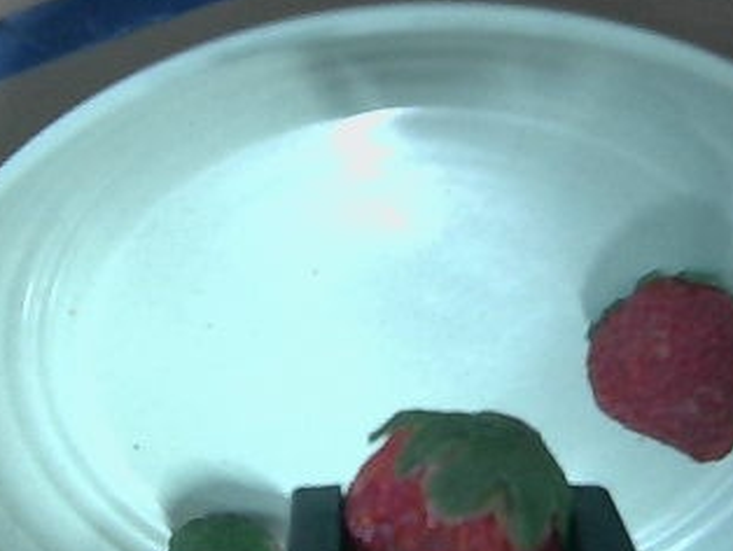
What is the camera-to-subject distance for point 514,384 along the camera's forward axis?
225mm

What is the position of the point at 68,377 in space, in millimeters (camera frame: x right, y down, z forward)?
(-59, 20, 218)

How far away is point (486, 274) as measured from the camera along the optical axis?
0.676 ft

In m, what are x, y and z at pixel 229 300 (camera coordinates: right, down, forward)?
(-0.026, 0.005, 0.209)

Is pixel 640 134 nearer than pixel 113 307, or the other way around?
pixel 640 134

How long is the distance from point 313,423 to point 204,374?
1.04 inches

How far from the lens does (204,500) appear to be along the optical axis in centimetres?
24.5

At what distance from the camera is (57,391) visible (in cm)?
21.9

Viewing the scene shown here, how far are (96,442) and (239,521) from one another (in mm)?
38

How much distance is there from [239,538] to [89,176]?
0.332 ft

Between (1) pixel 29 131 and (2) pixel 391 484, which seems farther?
(1) pixel 29 131

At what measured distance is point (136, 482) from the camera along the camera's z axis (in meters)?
0.240

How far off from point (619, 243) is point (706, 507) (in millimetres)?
77

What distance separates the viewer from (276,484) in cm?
24.3

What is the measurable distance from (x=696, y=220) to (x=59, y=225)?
0.366 feet

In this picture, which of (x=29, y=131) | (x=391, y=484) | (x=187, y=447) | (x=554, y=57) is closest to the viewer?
(x=391, y=484)

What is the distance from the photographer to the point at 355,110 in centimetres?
17.7

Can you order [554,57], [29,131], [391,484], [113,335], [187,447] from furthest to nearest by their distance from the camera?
[187,447] → [113,335] → [29,131] → [554,57] → [391,484]

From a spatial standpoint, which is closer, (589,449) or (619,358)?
(619,358)

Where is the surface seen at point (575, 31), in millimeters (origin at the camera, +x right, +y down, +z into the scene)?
(29, -34, 150)

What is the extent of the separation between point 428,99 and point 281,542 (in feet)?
0.403

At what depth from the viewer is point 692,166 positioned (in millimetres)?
184

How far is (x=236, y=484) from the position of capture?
24.2cm
